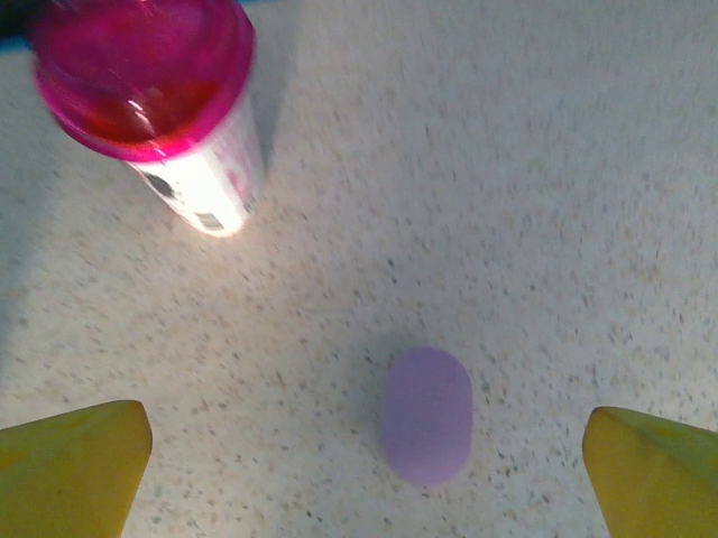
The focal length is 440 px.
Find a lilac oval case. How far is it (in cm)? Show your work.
Position in the image: (427, 408)
Edges: (423, 485), (430, 347)
Apparent span = √((430 − 423)² + (485 − 347)²) = 138 px
Physical span ≈ 6.5 cm
Distance = focal length × physical span ÷ apparent span = 440 × 6.5 ÷ 138 = 20.7 cm
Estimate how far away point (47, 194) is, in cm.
28.5
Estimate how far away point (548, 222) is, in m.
0.259
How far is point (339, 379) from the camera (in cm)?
22.4
